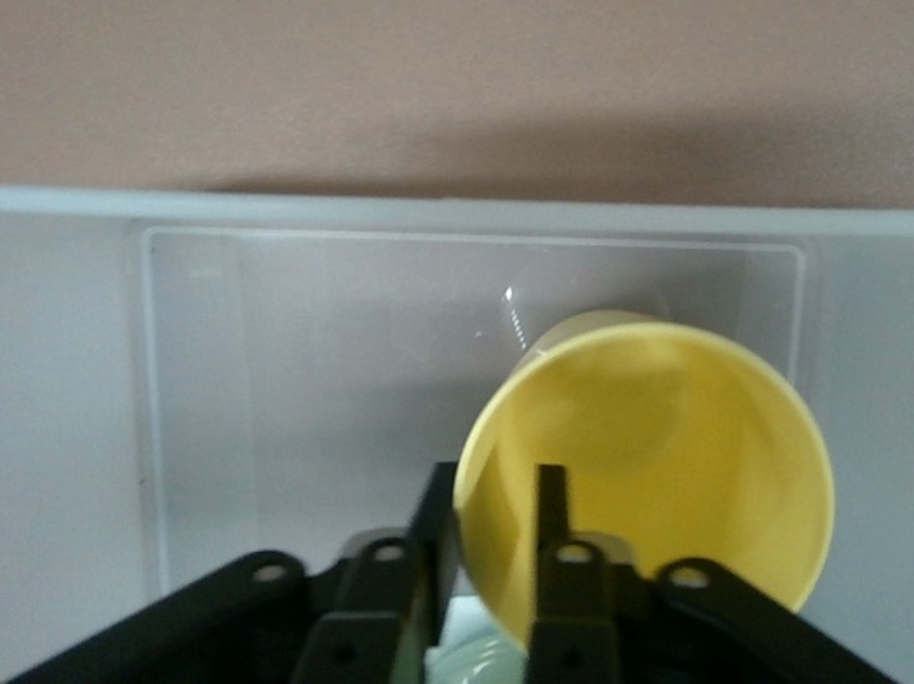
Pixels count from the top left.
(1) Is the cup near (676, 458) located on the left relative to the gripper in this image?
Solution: No.
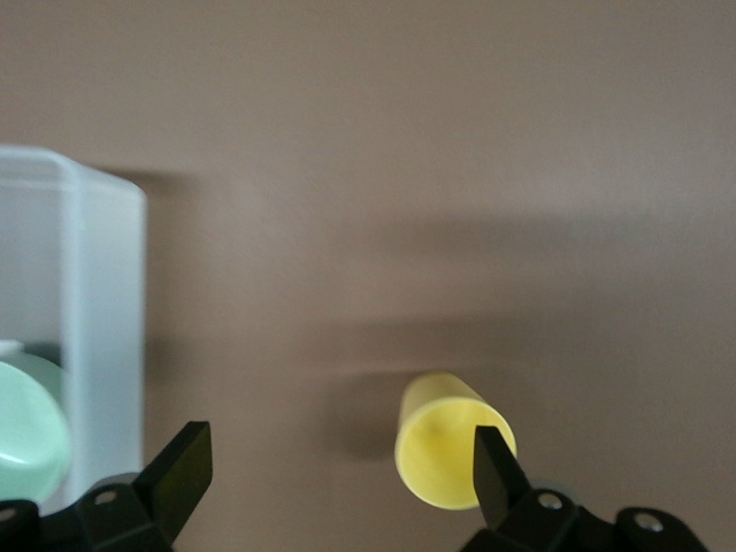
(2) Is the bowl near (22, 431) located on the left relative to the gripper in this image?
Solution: Yes.
